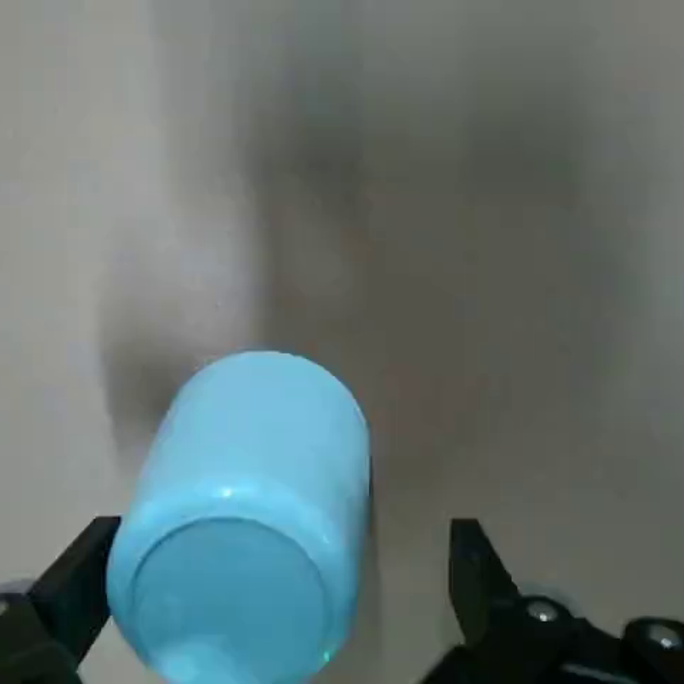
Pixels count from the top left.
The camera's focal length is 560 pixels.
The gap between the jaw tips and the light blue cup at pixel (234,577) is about 4.2 cm.
